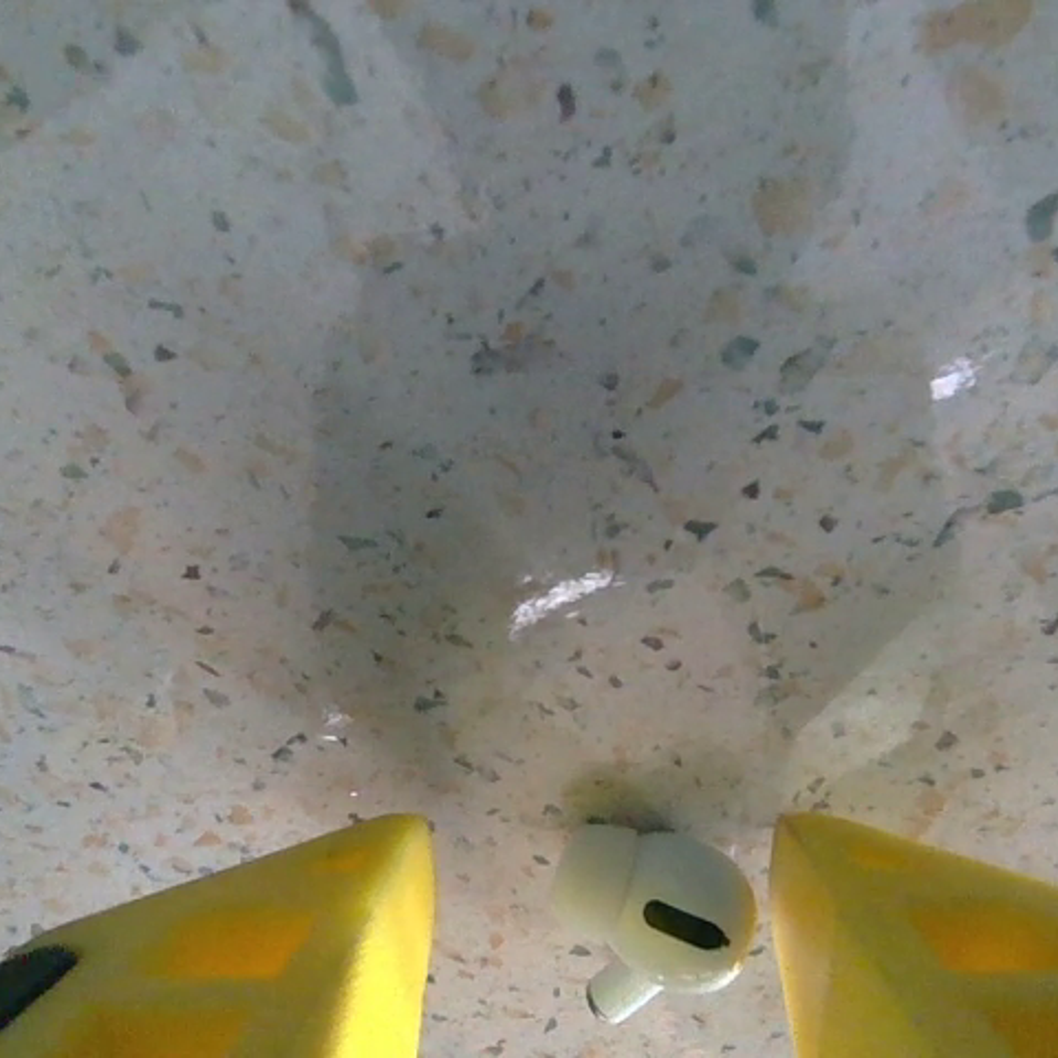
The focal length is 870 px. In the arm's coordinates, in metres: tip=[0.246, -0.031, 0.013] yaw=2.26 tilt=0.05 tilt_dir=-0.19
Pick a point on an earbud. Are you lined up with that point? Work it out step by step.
Earbud: at (653, 909)
Going straight down, the gripper lands at: (602, 858)
Error right in the image ≈ 0.005 m
Error up in the image ≈ -0.002 m
Image right, in the arm's axes = (cos(yaw), sin(yaw)) = (cos(2.26), sin(2.26)) = (-0.636, 0.772)
Image up, in the arm's axes = (-sin(yaw), cos(yaw)) = (-0.772, -0.636)
Move = error right * image right + error up * image up = 0.005 * (-0.636, 0.772) + (-0.002) * (-0.772, -0.636) = (-0.002, 0.005) m
Goal = tip + move = (0.246, -0.031) + (-0.002, 0.005) = (0.244, -0.026) m
Length of the move = sqrt((-0.002)^2 + 0.005^2) = 0.005 m
Lined up (within 0.02 m)? 0.005 < 0.02, so yes
